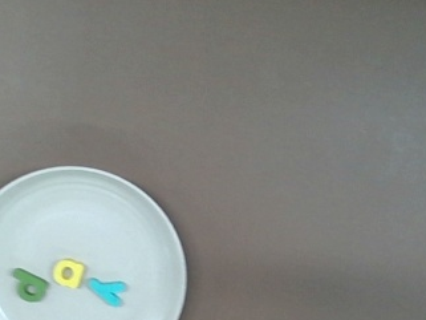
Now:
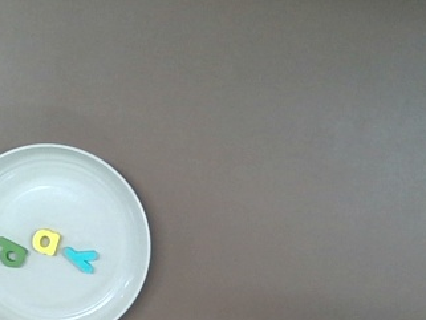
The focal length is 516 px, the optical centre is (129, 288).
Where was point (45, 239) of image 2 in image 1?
[68, 270]
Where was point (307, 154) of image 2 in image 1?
[360, 170]
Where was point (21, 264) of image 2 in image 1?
[42, 298]
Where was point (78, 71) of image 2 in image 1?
[102, 81]
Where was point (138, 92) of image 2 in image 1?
[170, 104]
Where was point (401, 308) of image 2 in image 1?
out of view
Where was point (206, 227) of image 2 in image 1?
[246, 253]
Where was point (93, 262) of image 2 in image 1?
[121, 294]
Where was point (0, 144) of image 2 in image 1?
[15, 165]
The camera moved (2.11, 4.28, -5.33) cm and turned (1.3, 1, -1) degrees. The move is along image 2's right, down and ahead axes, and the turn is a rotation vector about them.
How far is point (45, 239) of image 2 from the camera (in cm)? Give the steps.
Match in image 1: (68, 270)
Lens distortion: small
Corrected for the turn = (68, 270) rotated by (-1.3, -1, 1) degrees = (59, 281)
Parallax in y = 281 - 239 = 42 px
Pixels from centre = 281 - 288 = -7 px
Depth = (focal length × move down - pixels from centre × move ahead) / parallax = (516 × 4.28 - (-7) × (-5.33)) / 42 = (2208.48 - 37.31) / 42 = 2171.17 / 42 = 51.7 cm
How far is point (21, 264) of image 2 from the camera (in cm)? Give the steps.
Match in image 1: (42, 298)
Lens distortion: small
Corrected for the turn = (42, 298) rotated by (-1.3, -1, 1) degrees = (32, 308)
Parallax in y = 308 - 264 = 44 px
Pixels from centre = 308 - 288 = 20 px
Depth = (focal length × move down - pixels from centre × move ahead) / parallax = (516 × 4.28 - 20 × (-5.33)) / 44 = (2208.48 - (-106.6)) / 44 = 2315.08 / 44 = 52.6 cm
